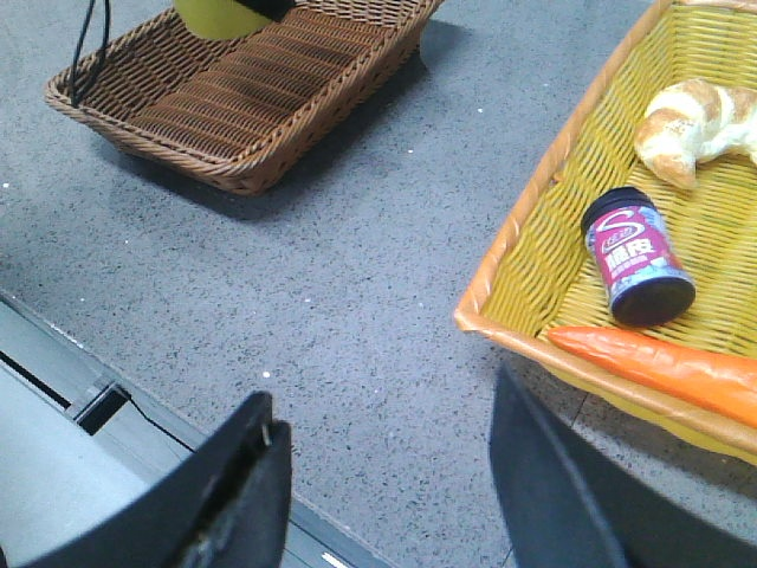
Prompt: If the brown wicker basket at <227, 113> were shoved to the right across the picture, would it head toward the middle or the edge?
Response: the middle

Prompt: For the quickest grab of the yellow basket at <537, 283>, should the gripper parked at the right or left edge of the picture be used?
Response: right

